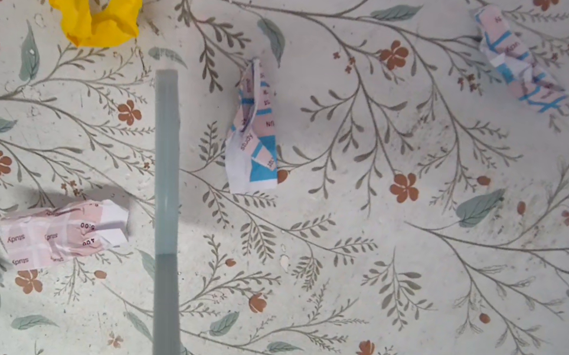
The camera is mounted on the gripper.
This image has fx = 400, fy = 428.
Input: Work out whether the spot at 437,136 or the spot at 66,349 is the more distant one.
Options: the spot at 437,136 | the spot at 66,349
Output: the spot at 437,136
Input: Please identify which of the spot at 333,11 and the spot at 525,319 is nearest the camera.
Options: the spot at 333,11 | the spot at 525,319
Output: the spot at 333,11
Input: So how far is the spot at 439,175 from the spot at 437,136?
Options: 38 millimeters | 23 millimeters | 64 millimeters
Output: 23 millimeters
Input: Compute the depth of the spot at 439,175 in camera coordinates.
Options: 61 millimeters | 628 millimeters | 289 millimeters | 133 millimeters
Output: 289 millimeters
